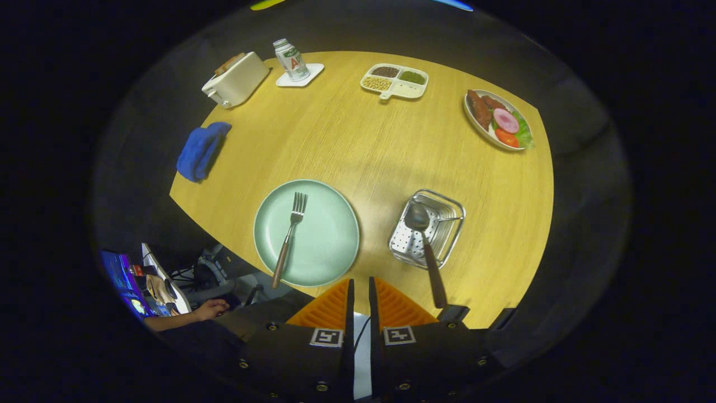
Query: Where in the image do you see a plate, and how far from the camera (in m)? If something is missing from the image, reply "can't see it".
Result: (330, 246), 0.31 m
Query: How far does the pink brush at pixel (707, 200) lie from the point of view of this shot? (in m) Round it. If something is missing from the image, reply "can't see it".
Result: can't see it
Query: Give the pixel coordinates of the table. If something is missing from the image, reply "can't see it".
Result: (347, 140)
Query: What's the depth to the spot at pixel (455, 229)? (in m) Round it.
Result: ~0.29 m
